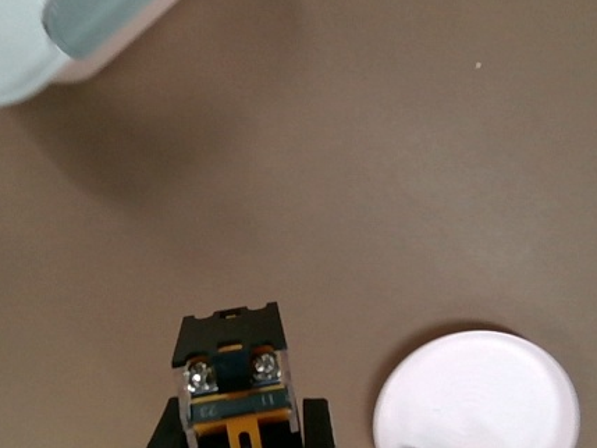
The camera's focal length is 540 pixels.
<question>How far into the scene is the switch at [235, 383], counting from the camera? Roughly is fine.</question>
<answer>Approx. 130 mm</answer>
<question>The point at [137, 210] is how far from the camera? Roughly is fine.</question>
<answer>Approx. 491 mm</answer>
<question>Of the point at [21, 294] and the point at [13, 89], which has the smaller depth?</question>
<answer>The point at [13, 89]</answer>
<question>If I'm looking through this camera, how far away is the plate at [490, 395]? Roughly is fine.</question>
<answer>Approx. 511 mm</answer>
